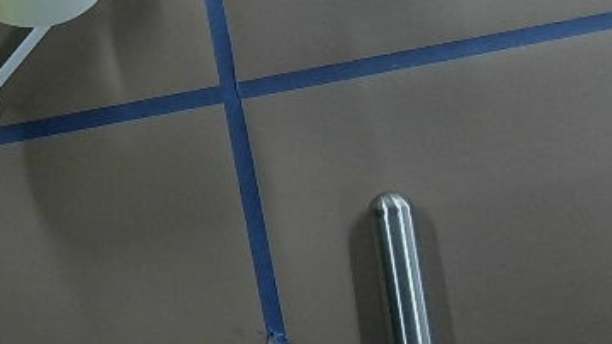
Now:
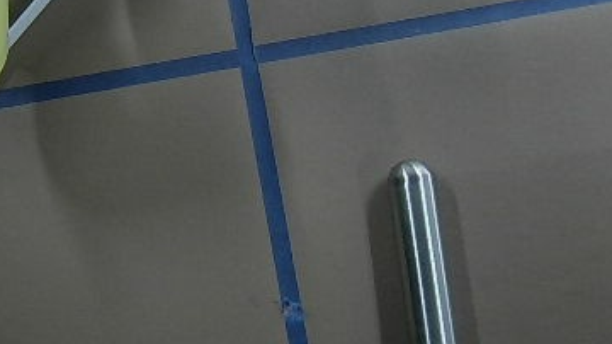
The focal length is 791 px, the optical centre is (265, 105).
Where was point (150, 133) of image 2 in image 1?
[137, 169]
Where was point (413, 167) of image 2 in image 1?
[392, 199]
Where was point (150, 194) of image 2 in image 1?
[137, 229]
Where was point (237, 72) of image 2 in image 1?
[220, 108]
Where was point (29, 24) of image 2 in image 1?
[16, 67]
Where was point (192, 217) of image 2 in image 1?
[179, 250]
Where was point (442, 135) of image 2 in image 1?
[421, 167]
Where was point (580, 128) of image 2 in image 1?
[555, 158]
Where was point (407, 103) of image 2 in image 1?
[386, 136]
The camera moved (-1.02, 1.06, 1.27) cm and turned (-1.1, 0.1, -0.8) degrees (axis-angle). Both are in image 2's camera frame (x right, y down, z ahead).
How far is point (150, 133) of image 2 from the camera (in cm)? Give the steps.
Match in image 1: (137, 169)
Lens distortion: small
With the camera's turn undone = (137, 169) rotated by (1.1, -0.1, 0.8) degrees = (135, 152)
Parallax in y = 152 - 133 = 19 px
Pixels from centre = 152 - 105 = 47 px
Depth = (focal length * move down - pixels from centre * move ahead) / parallax = (791 * 1.06 - 47 * 1.27) / 19 = (838.46 - 59.69) / 19 = 778.77 / 19 = 41.0 cm
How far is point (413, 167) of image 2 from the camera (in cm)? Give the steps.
Match in image 1: (392, 199)
Lens distortion: small
With the camera's turn undone = (392, 199) rotated by (1.1, -0.1, 0.8) degrees = (389, 185)
Parallax in x = 389 - 413 = -24 px
Pixels from centre = 389 - 265 = 124 px
Depth = (focal length * move right - pixels from centre * move ahead) / parallax = (791 * (-1.02) - 124 * 1.27) / (-24) = (-806.82 - 157.48) / (-24) = -964.3 / (-24) = 40.2 cm
